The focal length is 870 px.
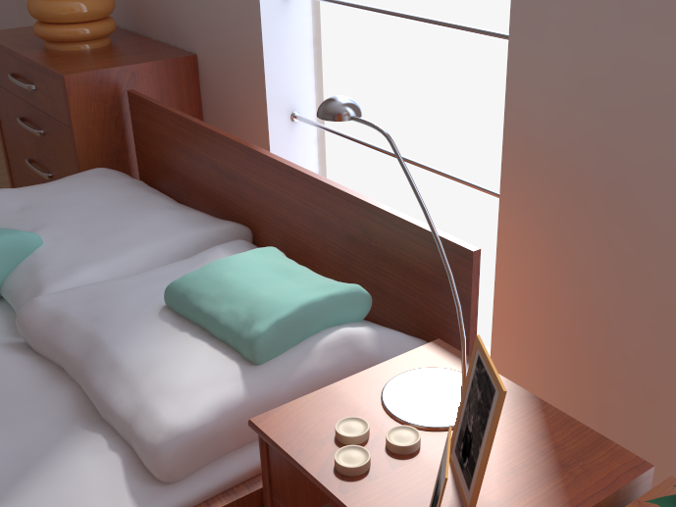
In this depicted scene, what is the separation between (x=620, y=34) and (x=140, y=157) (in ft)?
5.15

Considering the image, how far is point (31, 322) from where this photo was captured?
1.70 metres

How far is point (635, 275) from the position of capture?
1.52 metres

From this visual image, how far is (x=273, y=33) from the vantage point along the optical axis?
2.36 metres

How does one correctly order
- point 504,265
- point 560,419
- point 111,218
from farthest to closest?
point 111,218, point 504,265, point 560,419

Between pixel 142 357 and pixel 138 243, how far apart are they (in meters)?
0.52

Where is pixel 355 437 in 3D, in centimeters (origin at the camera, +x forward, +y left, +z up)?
(121, -2, -26)

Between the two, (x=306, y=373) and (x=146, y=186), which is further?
(x=146, y=186)

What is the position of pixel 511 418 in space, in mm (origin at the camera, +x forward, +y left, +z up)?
(1260, -255, -242)

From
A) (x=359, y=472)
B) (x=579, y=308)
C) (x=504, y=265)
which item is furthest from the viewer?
(x=504, y=265)

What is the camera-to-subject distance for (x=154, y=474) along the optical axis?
4.37ft

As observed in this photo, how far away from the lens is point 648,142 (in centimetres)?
143

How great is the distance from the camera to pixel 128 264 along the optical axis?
1.93 metres

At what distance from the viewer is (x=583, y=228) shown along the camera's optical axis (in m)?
1.59

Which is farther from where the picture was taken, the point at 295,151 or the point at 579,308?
the point at 295,151

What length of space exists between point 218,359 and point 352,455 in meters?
0.39

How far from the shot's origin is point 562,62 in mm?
1531

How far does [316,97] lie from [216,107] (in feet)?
1.14

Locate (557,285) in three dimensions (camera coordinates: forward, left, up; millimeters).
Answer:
(1683, -430, -63)

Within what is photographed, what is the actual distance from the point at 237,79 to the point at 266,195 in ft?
2.02

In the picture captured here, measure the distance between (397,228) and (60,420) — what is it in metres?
0.69

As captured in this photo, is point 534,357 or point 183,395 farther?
point 534,357

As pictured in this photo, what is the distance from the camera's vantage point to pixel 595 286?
5.26 ft
